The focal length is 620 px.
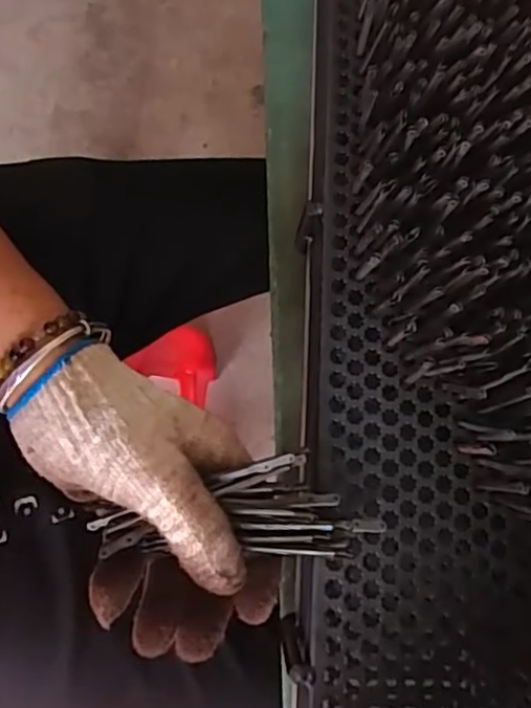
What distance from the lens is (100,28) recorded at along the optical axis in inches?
42.85

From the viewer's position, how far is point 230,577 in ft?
0.891

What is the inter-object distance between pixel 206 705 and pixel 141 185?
380 mm

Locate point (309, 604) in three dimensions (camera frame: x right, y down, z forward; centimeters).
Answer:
(2.0, 11.1, 29.4)

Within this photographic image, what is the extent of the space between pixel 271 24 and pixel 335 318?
24.8 cm

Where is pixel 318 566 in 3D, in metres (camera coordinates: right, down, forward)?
(0.024, 0.095, 0.295)

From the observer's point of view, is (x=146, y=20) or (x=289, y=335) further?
(x=146, y=20)

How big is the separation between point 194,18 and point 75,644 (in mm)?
1029

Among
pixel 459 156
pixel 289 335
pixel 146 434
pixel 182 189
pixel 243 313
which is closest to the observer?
pixel 146 434

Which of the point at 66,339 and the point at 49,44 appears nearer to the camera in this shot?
the point at 66,339

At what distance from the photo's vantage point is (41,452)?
27.4cm

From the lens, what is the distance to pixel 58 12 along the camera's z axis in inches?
43.08

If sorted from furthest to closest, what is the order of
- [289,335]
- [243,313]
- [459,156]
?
1. [243,313]
2. [289,335]
3. [459,156]

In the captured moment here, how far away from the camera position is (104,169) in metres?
0.488

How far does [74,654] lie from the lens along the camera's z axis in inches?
16.25

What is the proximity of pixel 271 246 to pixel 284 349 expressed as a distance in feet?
0.228

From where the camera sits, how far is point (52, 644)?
410mm

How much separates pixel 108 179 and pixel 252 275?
5.61 inches

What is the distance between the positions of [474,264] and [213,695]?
0.334 m

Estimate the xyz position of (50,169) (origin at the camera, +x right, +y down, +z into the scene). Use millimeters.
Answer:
(-174, -151, 485)

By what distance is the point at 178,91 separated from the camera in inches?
42.44

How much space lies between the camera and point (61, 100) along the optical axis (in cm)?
107.8
